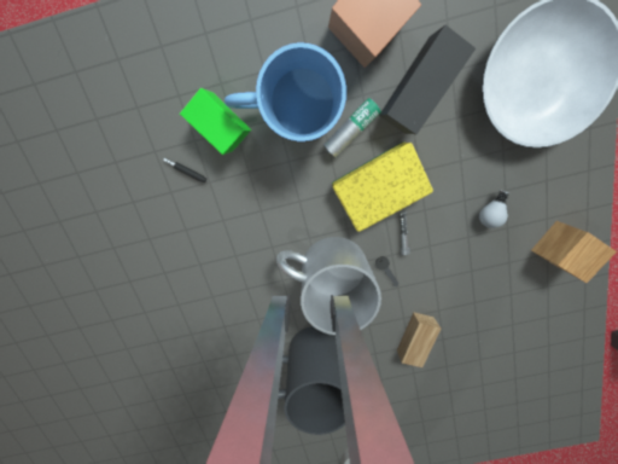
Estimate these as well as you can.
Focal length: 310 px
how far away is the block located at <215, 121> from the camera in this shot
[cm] 31.5 centimetres.
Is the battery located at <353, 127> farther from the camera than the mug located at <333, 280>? Nope
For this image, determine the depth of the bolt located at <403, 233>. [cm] The depth is 39.5 centimetres.
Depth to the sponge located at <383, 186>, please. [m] It's about 0.355 metres away.
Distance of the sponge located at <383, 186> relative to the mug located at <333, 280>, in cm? About 14.3 centimetres.
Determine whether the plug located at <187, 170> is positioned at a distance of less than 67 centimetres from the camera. Yep
